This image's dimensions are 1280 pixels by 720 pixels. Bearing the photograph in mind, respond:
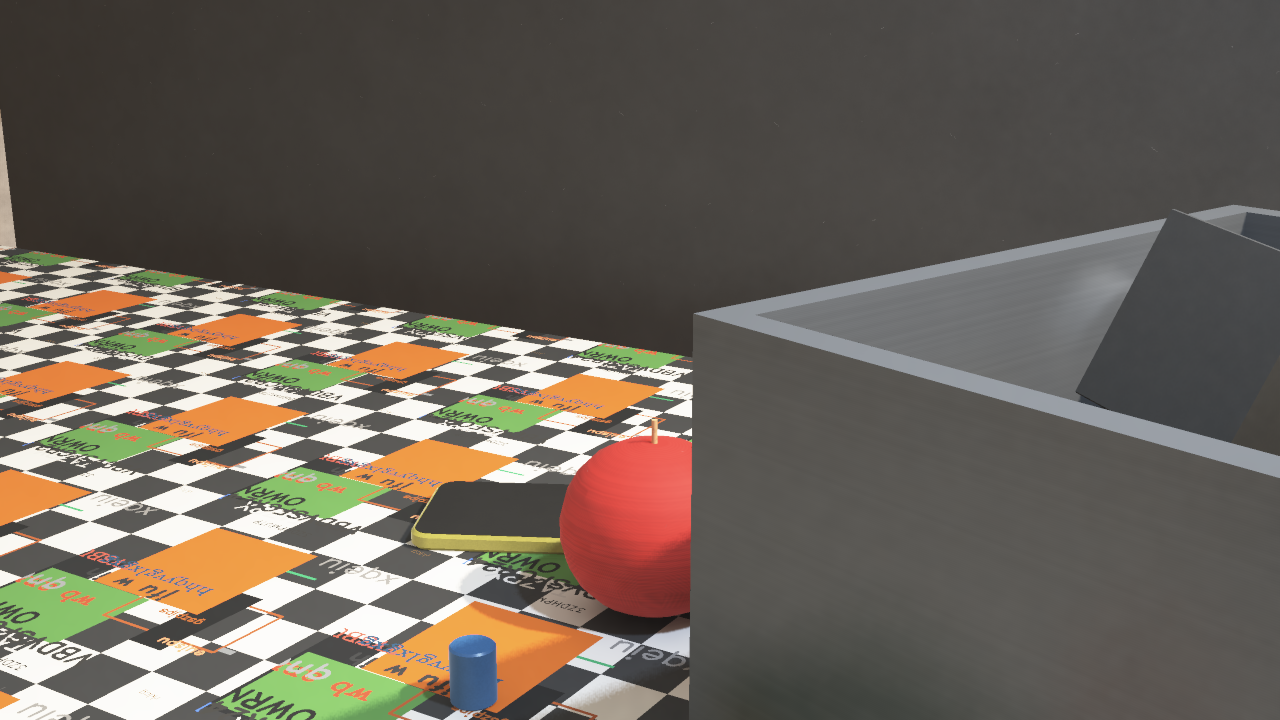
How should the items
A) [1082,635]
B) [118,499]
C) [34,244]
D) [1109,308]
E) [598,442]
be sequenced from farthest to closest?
[34,244]
[598,442]
[118,499]
[1109,308]
[1082,635]

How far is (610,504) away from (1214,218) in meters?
0.265

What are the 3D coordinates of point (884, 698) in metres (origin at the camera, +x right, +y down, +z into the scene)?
(0.066, 0.091, 0.392)

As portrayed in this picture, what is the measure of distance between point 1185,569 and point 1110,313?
0.806ft

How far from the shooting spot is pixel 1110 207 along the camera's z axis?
0.920 m

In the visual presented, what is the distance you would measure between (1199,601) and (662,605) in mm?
305

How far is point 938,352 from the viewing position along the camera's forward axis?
483 millimetres

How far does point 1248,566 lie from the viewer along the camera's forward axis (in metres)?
0.302

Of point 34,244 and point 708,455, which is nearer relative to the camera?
point 708,455

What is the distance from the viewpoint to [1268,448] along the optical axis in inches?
16.88

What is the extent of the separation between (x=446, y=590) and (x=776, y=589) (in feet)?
0.855

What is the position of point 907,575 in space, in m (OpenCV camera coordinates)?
(0.069, 0.056, 0.378)

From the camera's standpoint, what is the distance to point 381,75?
1207 mm

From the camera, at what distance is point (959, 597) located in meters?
0.365

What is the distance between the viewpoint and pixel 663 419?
0.880 m

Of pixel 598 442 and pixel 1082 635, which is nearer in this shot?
pixel 1082 635

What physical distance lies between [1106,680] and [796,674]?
105 mm

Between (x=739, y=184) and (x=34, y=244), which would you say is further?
(x=34, y=244)

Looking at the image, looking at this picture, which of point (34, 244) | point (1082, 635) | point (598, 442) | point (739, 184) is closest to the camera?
point (1082, 635)

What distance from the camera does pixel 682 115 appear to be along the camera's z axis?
1.067m

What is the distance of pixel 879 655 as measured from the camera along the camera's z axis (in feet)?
1.283

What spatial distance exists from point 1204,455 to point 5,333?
0.969m

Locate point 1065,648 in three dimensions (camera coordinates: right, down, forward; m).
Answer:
(0.100, 0.068, 0.342)
